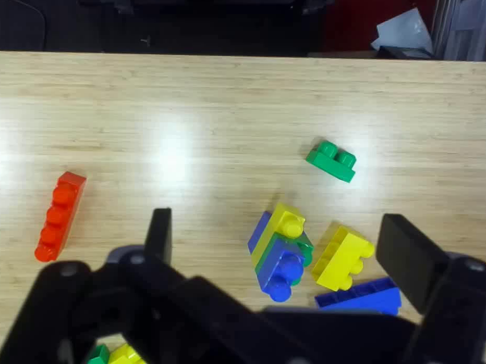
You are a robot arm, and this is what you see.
### Find the depth of the yellow block at column 345, row 256. Measure in centimetres. No need to be exact.
58 cm

### I'd like the real length of the yellow block at column 345, row 256, please. Measure in centimetres. No need to be exact.
10 cm

